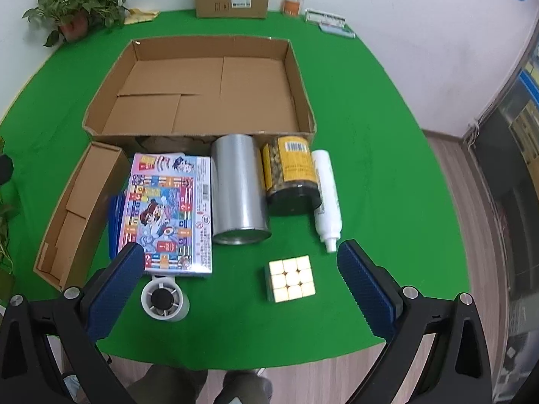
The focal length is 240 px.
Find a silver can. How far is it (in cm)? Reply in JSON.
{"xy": [240, 192], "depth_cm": 30.0}
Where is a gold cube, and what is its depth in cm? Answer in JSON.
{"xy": [291, 278], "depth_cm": 27.4}
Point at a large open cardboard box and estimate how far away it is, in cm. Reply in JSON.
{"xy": [300, 90], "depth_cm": 43.9}
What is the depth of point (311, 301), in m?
0.281
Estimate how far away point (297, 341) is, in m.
0.250
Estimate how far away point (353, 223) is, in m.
0.346
